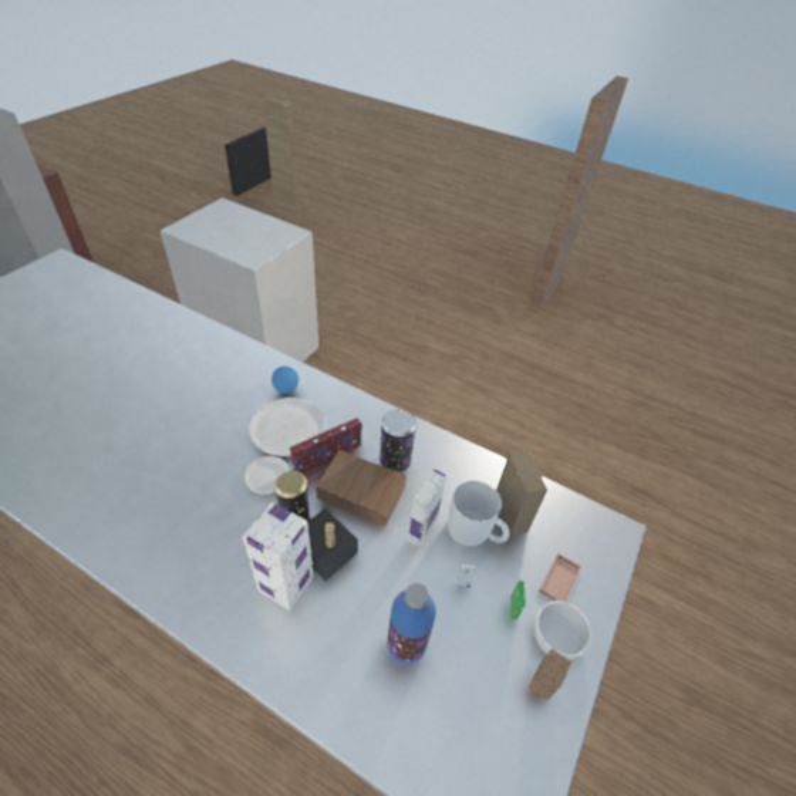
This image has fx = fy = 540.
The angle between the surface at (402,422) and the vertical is 90 deg.
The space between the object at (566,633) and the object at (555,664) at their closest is 1.7 cm.
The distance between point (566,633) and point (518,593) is 10.7 cm.
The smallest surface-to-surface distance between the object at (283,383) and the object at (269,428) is 1.4 cm.
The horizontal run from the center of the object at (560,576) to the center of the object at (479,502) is 18.1 cm.
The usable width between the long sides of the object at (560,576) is 4.1 cm.
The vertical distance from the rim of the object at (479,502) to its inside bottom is 8.9 cm.
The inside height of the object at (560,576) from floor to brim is 0.9 cm.
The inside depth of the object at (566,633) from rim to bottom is 3.3 cm.
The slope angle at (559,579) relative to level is 0 deg.
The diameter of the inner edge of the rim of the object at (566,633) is 8.0 cm.
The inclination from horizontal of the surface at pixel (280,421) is 0 deg.
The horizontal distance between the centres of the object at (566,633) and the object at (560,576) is 9.8 cm.
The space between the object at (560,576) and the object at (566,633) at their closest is 1.2 cm.
